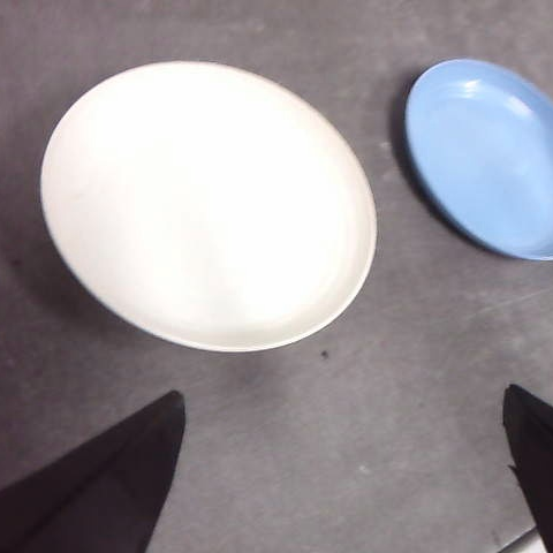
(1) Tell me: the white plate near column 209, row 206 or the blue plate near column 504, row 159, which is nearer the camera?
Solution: The white plate
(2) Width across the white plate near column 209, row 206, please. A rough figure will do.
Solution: 20 cm
